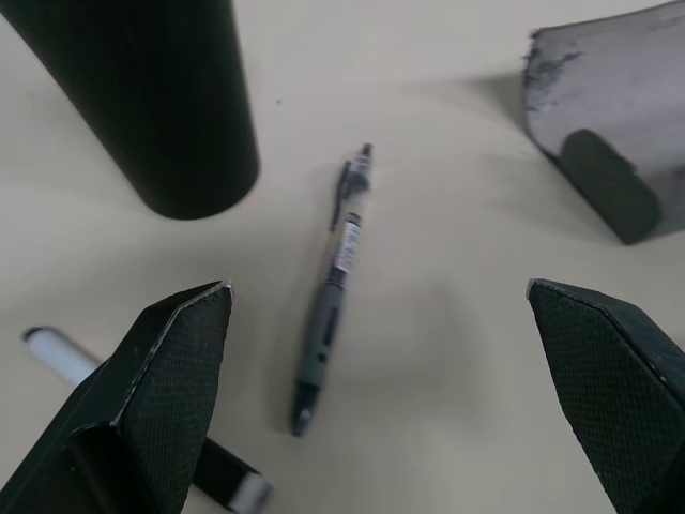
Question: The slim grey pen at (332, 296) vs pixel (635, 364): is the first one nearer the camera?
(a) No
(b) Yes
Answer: (a)

